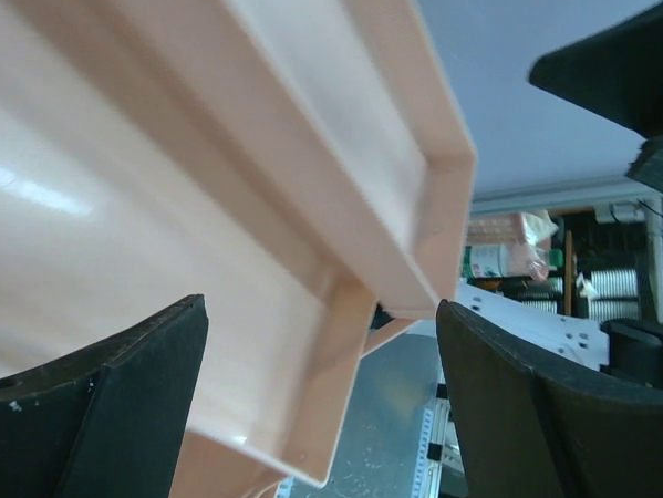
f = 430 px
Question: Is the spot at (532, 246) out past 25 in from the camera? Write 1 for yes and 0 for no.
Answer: 1

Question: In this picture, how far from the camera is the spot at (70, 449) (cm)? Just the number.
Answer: 6.9

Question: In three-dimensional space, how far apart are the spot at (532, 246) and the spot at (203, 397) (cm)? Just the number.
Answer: 77.9

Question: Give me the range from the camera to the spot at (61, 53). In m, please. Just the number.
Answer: 0.189

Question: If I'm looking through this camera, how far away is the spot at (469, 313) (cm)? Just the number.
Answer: 12.7

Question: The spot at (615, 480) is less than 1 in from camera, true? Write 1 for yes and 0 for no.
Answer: 0

